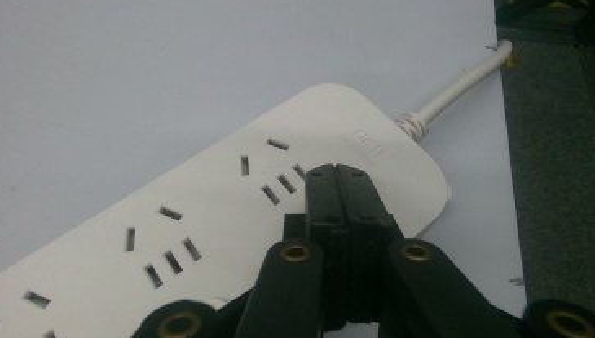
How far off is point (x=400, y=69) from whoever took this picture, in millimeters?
191
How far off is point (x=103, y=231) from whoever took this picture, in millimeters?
112
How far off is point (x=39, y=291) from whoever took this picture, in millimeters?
103
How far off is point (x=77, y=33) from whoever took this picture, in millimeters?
198
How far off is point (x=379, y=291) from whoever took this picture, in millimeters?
77
